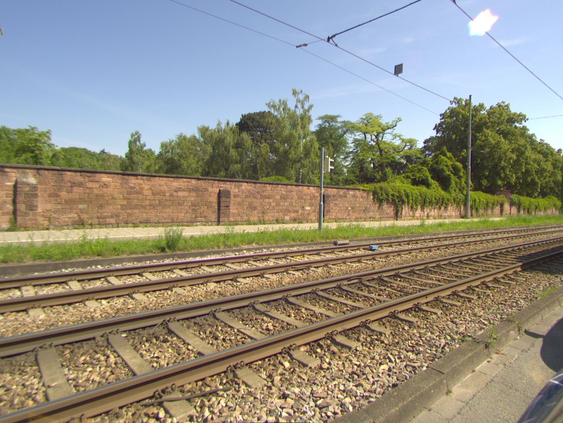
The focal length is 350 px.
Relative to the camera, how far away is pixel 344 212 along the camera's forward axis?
2156 centimetres

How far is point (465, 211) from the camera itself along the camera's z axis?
34.5 m

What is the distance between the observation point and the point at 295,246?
10.9m

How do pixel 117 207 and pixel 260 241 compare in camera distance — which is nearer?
pixel 260 241

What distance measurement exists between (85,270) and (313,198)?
1454 centimetres

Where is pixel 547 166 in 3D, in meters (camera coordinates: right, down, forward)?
(46.14, -7.49, 60.69)

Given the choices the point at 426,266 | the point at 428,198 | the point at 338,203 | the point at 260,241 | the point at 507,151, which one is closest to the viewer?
the point at 426,266

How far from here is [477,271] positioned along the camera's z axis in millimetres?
8166

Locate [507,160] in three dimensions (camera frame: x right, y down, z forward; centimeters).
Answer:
(2898, -633, 4487)

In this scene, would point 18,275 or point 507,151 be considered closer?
point 18,275

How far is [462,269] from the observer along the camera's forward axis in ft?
27.5

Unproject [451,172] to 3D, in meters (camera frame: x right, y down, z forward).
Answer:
(15.05, -3.35, 31.01)

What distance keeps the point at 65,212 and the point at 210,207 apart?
5.59m

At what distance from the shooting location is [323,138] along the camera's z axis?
7457 centimetres

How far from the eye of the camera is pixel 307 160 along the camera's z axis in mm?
38496

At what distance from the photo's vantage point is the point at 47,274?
6.67m

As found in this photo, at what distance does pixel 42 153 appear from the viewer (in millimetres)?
57357

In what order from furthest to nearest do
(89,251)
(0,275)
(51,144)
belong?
(51,144) → (89,251) → (0,275)

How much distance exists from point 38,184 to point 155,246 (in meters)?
6.00

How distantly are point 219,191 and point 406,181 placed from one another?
720 inches

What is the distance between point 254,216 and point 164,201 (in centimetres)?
458

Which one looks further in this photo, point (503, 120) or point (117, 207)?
point (503, 120)

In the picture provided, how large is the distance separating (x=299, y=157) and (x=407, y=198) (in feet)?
49.5
